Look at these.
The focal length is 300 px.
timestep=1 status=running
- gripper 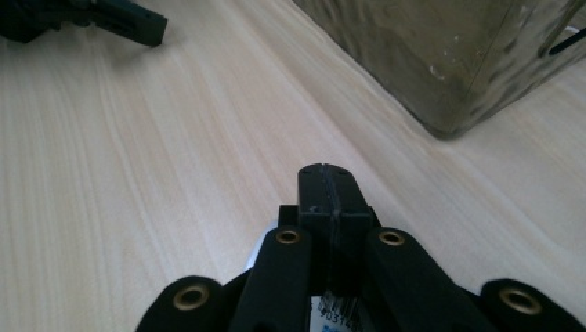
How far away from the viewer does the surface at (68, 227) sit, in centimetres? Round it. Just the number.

16

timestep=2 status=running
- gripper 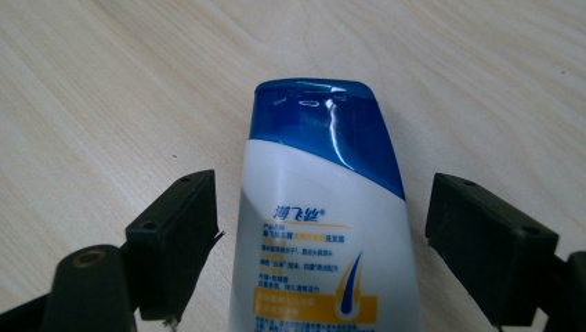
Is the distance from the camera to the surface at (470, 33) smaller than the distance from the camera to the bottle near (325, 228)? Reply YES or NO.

NO.

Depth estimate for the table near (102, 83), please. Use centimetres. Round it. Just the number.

14

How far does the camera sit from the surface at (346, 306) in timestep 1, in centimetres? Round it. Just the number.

8

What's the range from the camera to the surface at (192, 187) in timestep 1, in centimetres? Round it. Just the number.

16

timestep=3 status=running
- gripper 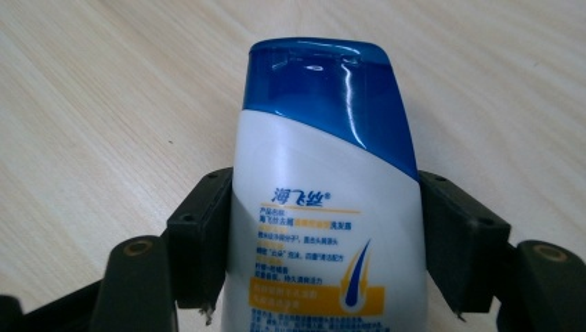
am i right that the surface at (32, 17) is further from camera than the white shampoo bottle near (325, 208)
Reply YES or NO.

YES.

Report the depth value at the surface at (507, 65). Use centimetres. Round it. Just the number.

13

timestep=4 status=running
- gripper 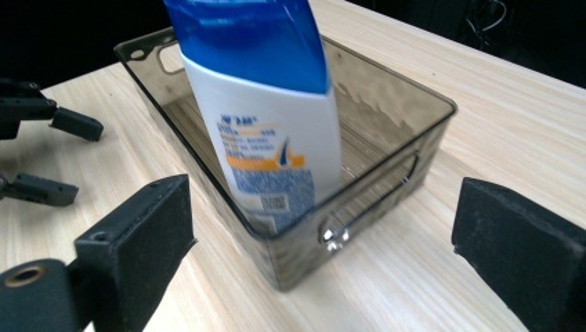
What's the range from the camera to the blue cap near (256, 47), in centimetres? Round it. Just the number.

10

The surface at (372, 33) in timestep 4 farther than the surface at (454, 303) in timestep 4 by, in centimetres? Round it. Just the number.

24

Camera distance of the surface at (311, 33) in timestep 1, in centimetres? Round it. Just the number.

19

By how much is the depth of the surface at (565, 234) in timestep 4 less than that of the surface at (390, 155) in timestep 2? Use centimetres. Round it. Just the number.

3

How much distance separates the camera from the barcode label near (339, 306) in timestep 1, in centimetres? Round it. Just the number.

8

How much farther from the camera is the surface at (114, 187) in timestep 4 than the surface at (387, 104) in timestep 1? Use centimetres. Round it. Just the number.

11

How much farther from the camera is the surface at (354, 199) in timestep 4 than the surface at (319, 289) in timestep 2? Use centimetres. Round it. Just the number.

9

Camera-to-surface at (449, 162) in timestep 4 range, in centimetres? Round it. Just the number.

26

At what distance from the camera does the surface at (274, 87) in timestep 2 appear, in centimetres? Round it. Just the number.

10

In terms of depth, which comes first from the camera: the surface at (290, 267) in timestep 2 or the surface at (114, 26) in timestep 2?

surface at (290, 267) in timestep 2

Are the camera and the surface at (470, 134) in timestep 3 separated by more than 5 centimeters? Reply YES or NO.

YES.

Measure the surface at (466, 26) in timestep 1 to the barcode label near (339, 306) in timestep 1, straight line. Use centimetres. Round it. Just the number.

9

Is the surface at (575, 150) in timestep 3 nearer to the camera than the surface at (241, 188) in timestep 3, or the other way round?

surface at (241, 188) in timestep 3

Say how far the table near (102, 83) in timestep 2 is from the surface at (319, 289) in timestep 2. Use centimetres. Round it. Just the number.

14

